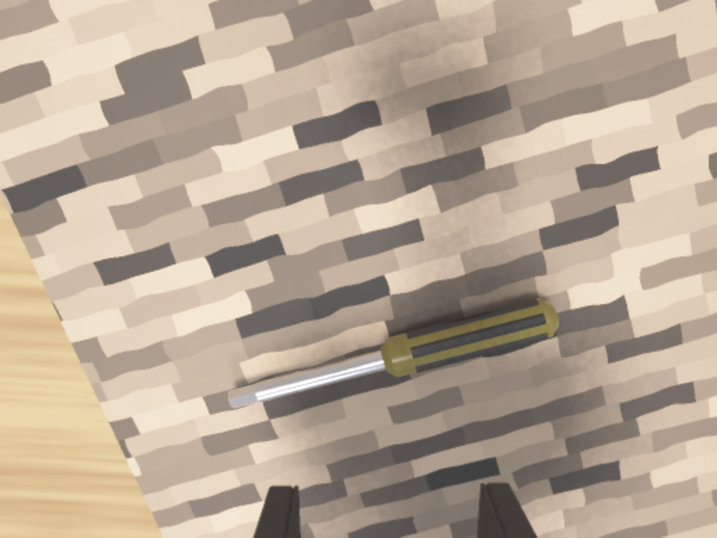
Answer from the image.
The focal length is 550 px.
In three-dimensional space, how far apart are the screwdriver at [420, 349] and the point at [563, 238]?
a) 12 cm b) 6 cm
b
What's the z-distance of the point at [476, 433] from the camera?
a) 30 cm b) 21 cm c) 45 cm d) 14 cm
b
For this image, determine the depth of the point at [95, 135].
a) 18 cm b) 9 cm c) 5 cm
a
